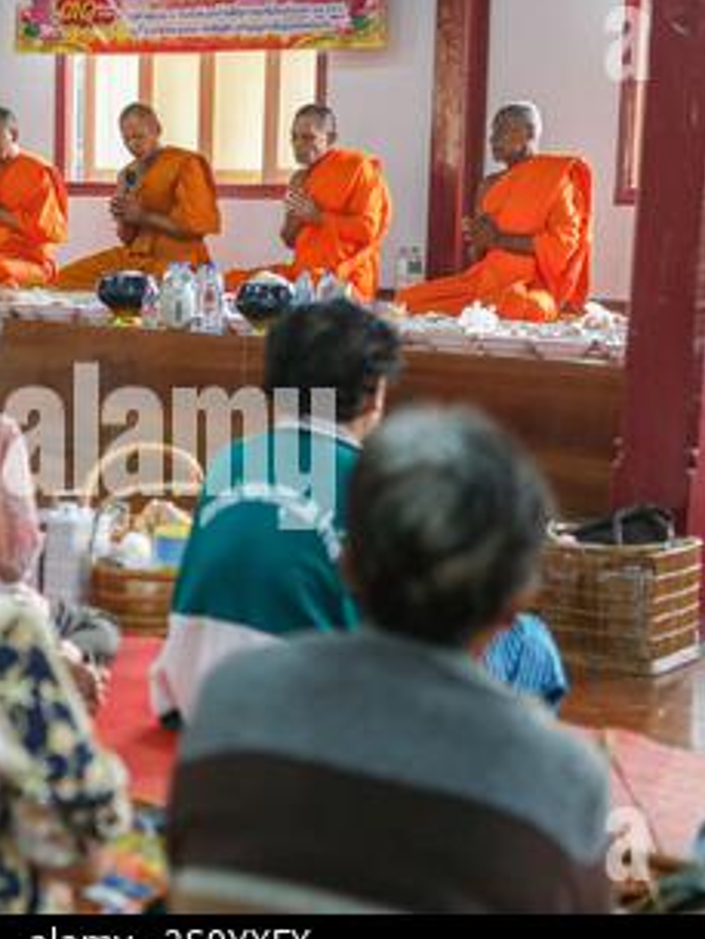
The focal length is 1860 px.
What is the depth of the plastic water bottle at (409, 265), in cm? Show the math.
Opposite edges: (408, 244), (408, 288)
Actual size ~ 22.9 cm
Size in the image = 288 - 244 = 44 px
Distance from the camera = focal length * actual size / size in the image = 1860 * 22.9 / 44 = 968.0 cm
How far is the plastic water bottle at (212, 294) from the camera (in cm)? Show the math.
Opposite edges: (212, 264), (212, 333)
Actual size ~ 25.8 cm
Size in the image = 333 - 264 = 69 px
Distance from the camera = focal length * actual size / size in the image = 1860 * 25.8 / 69 = 695.5 cm
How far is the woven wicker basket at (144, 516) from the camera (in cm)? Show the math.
Opposite edges: (170, 443), (124, 632)
Actual size ~ 40.1 cm
Size in the image = sqrt((170 - 124)**2 + (632 - 443)**2) = 195 px
Distance from the camera = focal length * actual size / size in the image = 1860 * 40.1 / 195 = 382.5 cm
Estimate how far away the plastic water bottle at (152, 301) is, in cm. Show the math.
Opposite edges: (149, 275), (152, 328)
Actual size ~ 20.1 cm
Size in the image = sqrt((152 - 149)**2 + (328 - 275)**2) = 53 px
Distance from the camera = focal length * actual size / size in the image = 1860 * 20.1 / 53 = 705.4 cm
